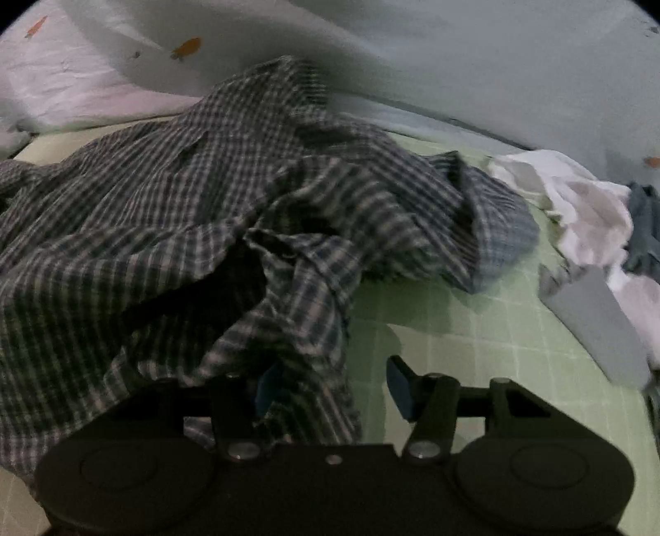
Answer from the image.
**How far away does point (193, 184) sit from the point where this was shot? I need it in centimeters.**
21 centimeters

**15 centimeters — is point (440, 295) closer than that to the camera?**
No

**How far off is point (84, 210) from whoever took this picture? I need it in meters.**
0.18 meters

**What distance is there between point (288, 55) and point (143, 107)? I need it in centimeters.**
24 centimeters

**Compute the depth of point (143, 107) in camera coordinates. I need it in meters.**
0.35 meters

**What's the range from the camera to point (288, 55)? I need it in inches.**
12 inches

